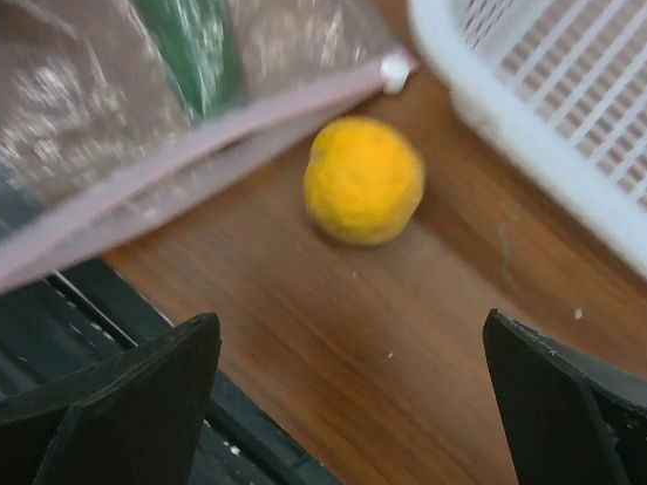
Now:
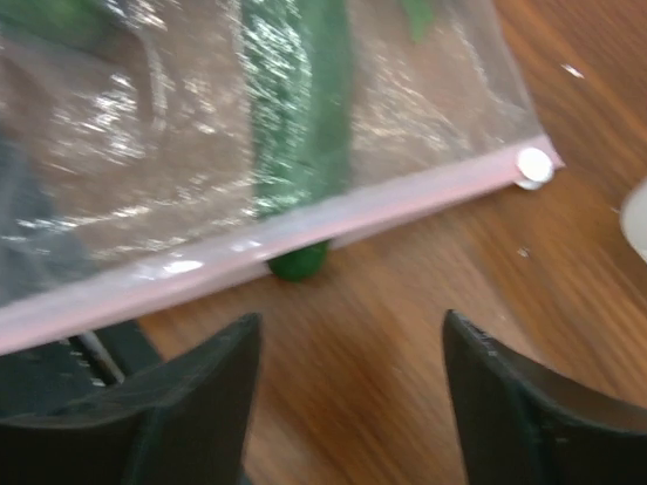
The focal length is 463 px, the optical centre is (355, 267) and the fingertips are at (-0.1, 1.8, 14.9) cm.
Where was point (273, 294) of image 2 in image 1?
[207, 217]
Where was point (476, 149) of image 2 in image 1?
[347, 64]
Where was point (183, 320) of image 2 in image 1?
[142, 252]
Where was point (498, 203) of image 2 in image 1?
[374, 110]
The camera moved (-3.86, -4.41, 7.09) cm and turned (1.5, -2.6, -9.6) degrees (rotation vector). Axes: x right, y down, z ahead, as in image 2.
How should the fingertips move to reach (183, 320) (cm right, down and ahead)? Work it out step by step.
Match in image 1: (142, 252)
Lens distortion: small
Without the rotation = (142, 252) rotated by (-1.5, 2.6, 9.6) degrees = (171, 231)
Disparity in y = 231 - 320 = -89 px
Pixels from centre = 231 - 267 = -36 px
Depth = (focal length * move down - pixels from centre * move ahead) / disparity = (463 * (-4.41) - (-36) * 7.09) / (-89) = (-2041.83 - (-255.24)) / (-89) = -1786.59 / (-89) = 20.1 cm
Right of the camera = (x - centre x) * depth / focal length = (183 - 355) * 20.1 / 463 = -7.5 cm
Down from the camera = (y - centre y) * depth / focal length = (320 - 267) * 20.1 / 463 = 2.3 cm
From the fingertips = (right, down, depth) - fingertips = (-7.5, 2.3, 20.1) - (-0.1, 1.8, 14.9) = (-7.4, 0.5, 5.2) cm
Between the fingers? no
